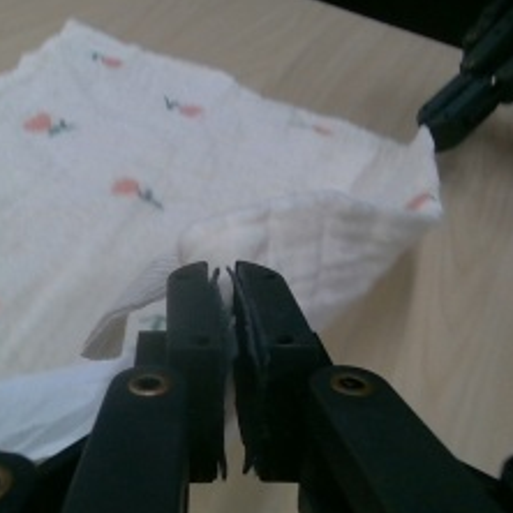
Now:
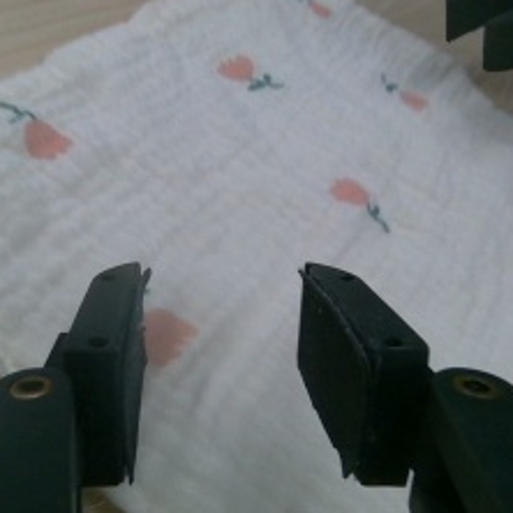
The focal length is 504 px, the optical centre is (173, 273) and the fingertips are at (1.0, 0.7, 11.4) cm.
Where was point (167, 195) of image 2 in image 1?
out of view
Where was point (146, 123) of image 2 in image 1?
out of view
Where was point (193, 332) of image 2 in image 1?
out of view
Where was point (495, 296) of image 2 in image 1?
[245, 233]
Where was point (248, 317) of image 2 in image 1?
[41, 287]
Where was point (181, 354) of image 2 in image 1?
out of view
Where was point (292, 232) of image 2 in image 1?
[78, 225]
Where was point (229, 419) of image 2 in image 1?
[25, 352]
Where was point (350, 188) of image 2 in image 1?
[126, 184]
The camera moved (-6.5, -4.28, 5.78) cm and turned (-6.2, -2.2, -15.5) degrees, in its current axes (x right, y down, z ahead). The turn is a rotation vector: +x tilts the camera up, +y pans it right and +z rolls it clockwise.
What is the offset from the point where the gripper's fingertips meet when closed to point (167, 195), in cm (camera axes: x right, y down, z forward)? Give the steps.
Same point in image 1: out of view, so can't triangulate
Depth by eye ~ 16.6 cm
Right of the camera = (x - centre x) * depth / focal length = (167 - 173) * 16.6 / 504 = -0.2 cm
Down from the camera = (y - centre y) * depth / focal length = (195 - 273) * 16.6 / 504 = -2.6 cm
From the fingertips = (right, down, depth) - fingertips = (-0.2, -2.6, 16.6) - (1.0, 0.7, 11.4) = (-1.2, -3.3, 5.2) cm
Would closing now pinch that exact spot? no
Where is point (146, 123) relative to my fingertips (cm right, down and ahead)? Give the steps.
Same point in image 1: out of view, so can't triangulate
Depth by eye ~ 18.3 cm
Right of the camera = (x - centre x) * depth / focal length = (146 - 173) * 18.3 / 504 = -1.0 cm
Down from the camera = (y - centre y) * depth / focal length = (123 - 273) * 18.3 / 504 = -5.4 cm
From the fingertips = (right, down, depth) - fingertips = (-1.0, -5.4, 18.3) - (1.0, 0.7, 11.4) = (-2.0, -6.1, 6.9) cm
Would closing now pinch that exact spot? no
